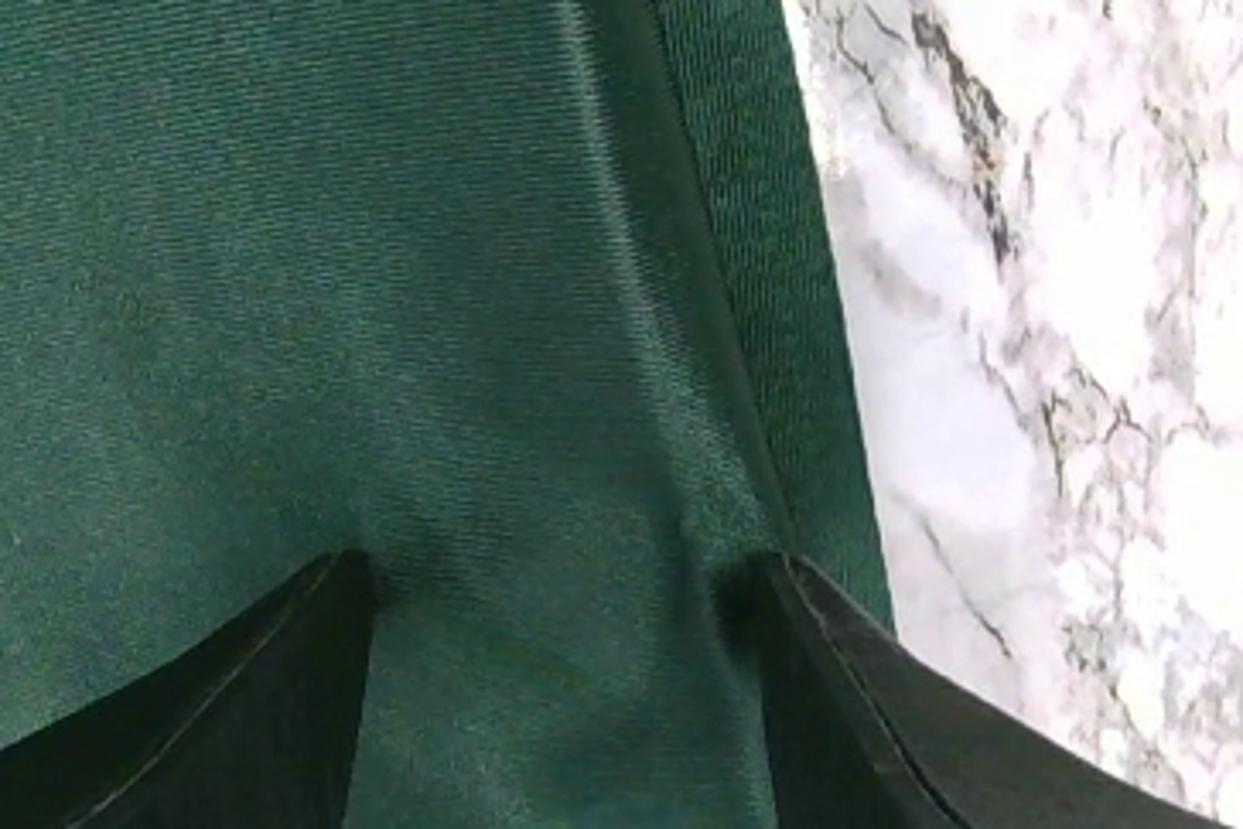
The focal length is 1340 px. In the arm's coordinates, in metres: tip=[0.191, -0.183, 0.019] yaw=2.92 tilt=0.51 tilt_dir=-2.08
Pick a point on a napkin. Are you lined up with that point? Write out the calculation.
Napkin: pixel (97, 131)
Where the gripper would land: (559, 584)
Offset right in the image: about -0.042 m
Offset up in the image: about 0.052 m
Image right, in the arm's axes = (cos(yaw), sin(yaw)) = (cos(2.92), sin(2.92)) = (-0.976, 0.220)
Image up, in the arm's axes = (-sin(yaw), cos(yaw)) = (-0.220, -0.976)
Move = offset right * image right + offset up * image up = -0.042 * (-0.976, 0.220) + 0.052 * (-0.220, -0.976) = (0.030, -0.060) m
Goal = tip + move = (0.191, -0.183) + (0.030, -0.060) = (0.221, -0.243) m
Length of the move = sqrt(0.030^2 + (-0.060)^2) = 0.067 m
Lined up (within 0.02 m)? 0.067 >= 0.02, so no
